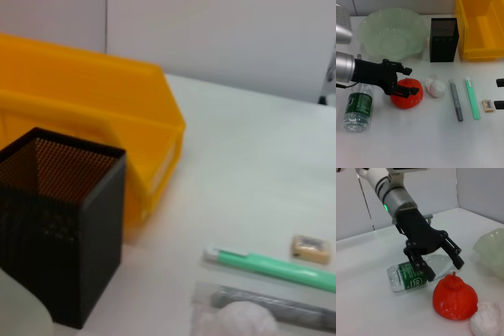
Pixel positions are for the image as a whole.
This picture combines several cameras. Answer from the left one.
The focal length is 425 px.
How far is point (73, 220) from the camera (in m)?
0.249
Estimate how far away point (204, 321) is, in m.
0.265
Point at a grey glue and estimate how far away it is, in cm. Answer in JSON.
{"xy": [293, 312], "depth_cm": 32.2}
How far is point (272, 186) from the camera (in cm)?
49.7
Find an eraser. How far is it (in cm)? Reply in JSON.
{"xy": [311, 248], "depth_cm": 38.7}
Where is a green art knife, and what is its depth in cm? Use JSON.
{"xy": [279, 270], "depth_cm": 36.3}
